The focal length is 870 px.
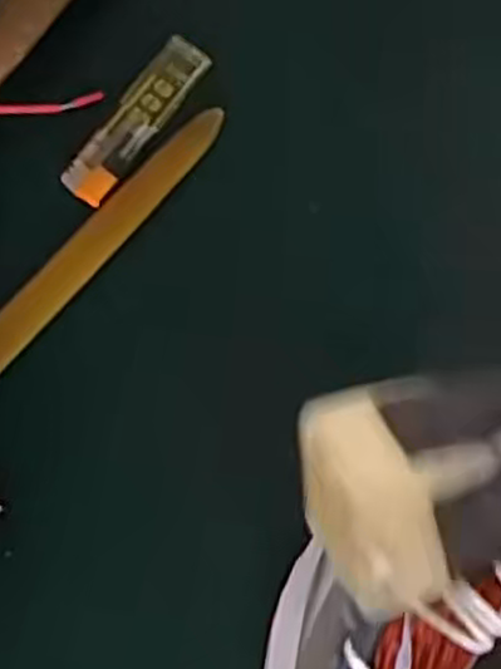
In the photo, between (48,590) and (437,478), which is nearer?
(437,478)

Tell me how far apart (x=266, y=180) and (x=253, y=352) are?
8.4 cm

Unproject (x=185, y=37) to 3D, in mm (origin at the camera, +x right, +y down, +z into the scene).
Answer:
(-30, -136, 386)

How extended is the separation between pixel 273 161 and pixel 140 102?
2.63 inches

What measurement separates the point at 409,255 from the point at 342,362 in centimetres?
6.1

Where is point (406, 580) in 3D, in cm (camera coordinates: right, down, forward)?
(2.8, 4.3, 15.9)

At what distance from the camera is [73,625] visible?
39.1 centimetres

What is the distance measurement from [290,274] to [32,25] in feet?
0.536

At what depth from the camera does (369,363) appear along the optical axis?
418mm

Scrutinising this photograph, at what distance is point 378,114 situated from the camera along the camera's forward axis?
0.385 m

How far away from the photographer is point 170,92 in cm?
39.3

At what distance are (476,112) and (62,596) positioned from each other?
0.277 m

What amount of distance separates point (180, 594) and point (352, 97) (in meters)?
0.234

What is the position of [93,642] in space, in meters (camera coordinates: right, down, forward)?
(-0.064, 0.126, 0.390)

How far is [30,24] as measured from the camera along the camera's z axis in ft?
1.244

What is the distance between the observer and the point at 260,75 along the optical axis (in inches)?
15.26

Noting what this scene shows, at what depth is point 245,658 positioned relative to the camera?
393 mm

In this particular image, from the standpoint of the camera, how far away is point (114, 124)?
1.276 feet

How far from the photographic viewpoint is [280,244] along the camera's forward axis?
41.8 centimetres

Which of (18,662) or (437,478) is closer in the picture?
(437,478)
